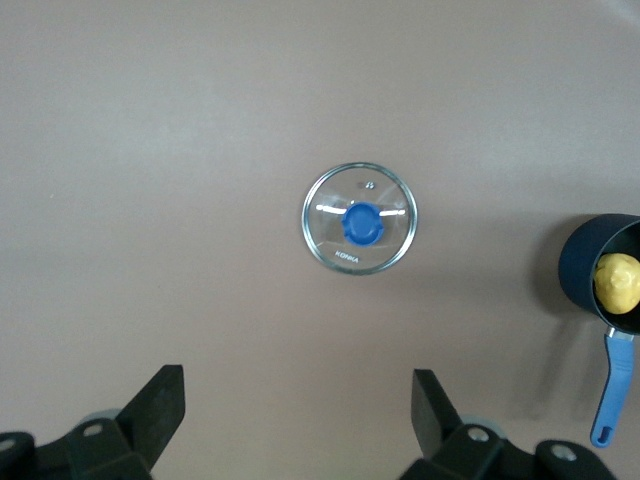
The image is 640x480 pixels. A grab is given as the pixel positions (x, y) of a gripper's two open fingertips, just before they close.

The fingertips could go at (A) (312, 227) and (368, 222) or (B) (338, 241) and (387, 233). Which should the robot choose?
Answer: B

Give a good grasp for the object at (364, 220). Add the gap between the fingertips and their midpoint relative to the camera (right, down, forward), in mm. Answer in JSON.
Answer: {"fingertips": [[339, 240], [381, 203]], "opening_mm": 81, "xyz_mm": [54, -32, 568]}

